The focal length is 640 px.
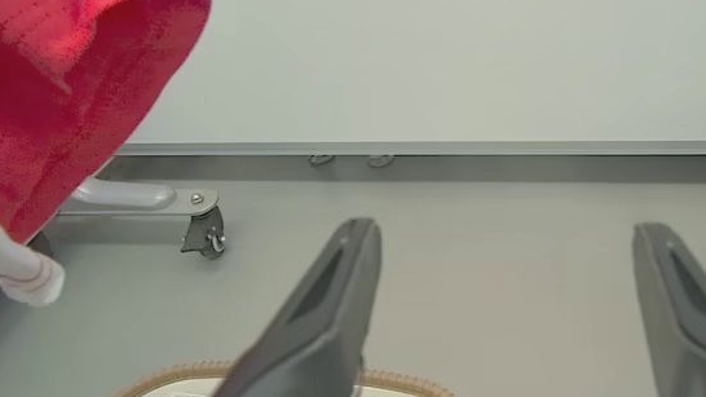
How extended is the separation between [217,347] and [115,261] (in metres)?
0.246

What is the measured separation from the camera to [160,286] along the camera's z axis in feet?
2.768

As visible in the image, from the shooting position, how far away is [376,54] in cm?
76.2

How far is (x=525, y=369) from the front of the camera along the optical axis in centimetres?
61.2

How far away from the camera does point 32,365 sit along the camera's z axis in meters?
0.793

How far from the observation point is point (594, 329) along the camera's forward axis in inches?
24.65

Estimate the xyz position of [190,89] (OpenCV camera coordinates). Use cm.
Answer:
(-20.5, -14.2, 87.8)

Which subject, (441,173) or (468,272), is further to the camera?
(441,173)

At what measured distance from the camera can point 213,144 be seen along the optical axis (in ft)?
3.060

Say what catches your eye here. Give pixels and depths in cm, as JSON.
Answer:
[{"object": "floor", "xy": [548, 305], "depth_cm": 66.3}]

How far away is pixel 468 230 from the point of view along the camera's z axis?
2.578 feet

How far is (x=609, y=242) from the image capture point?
2.336 feet

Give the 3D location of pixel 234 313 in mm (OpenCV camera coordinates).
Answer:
(-131, 132, 774)

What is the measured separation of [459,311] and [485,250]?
0.320 ft

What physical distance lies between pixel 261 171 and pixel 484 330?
18.38 inches

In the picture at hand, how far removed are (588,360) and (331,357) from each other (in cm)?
58.0

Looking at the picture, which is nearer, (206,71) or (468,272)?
(468,272)

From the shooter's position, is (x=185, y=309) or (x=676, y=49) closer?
(x=676, y=49)
